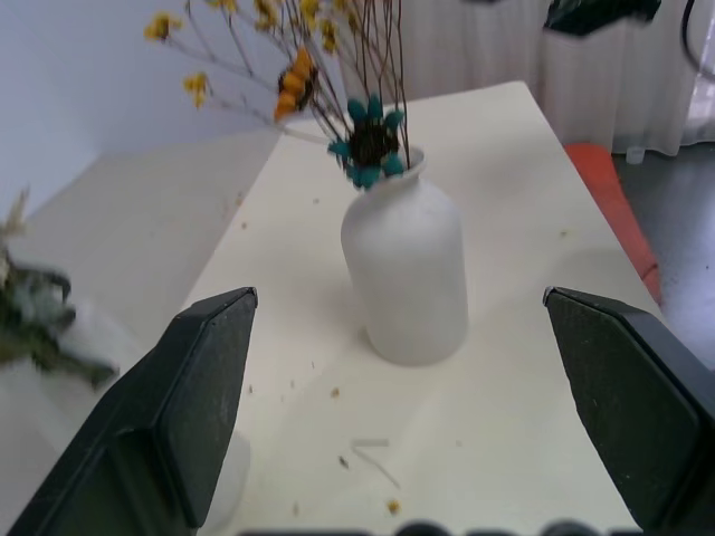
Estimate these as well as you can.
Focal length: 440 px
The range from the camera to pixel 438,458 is 254 mm.
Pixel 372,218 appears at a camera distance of 251 mm.
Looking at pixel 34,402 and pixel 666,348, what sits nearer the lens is pixel 666,348.
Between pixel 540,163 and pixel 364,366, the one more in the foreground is pixel 364,366.
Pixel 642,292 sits 314 mm from the camera.
